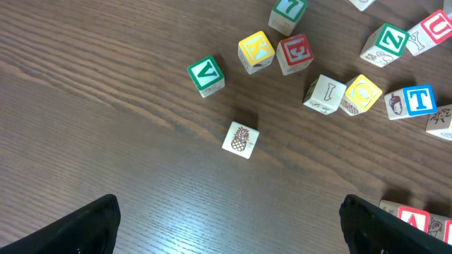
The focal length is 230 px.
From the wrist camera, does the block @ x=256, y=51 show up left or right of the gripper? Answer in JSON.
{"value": "right"}
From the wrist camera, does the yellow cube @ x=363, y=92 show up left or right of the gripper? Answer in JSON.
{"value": "right"}
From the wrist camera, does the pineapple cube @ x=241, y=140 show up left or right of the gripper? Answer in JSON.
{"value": "right"}
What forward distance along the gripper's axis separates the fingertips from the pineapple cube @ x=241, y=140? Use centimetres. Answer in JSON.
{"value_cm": 13.3}
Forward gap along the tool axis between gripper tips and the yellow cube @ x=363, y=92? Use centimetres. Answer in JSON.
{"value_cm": 15.8}
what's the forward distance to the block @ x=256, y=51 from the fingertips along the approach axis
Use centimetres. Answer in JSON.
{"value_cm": 18.3}
